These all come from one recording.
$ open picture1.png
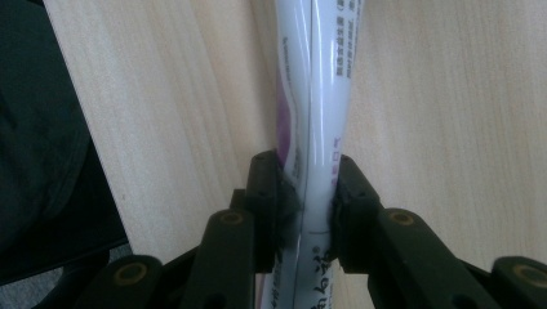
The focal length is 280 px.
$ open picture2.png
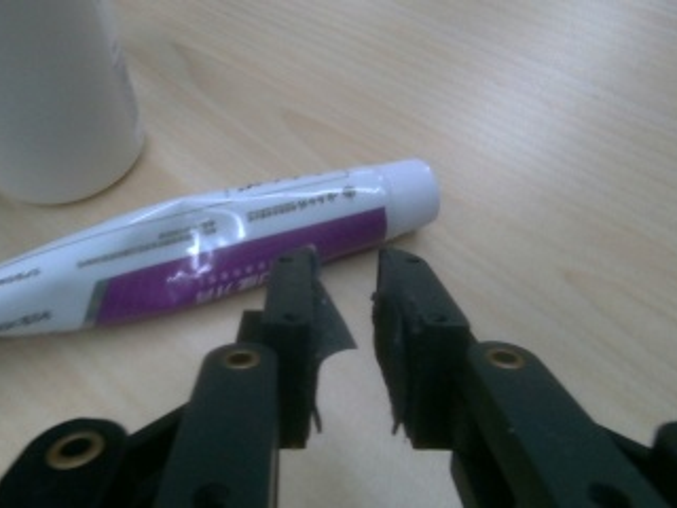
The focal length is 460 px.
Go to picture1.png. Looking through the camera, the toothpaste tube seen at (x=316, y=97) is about 7.4 centimetres away.
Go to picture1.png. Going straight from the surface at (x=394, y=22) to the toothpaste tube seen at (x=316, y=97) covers 6.1 centimetres.
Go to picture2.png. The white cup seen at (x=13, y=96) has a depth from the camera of 13.5 centimetres.
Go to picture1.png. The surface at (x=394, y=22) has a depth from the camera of 10.8 centimetres.
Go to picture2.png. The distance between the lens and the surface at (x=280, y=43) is 26.1 centimetres.
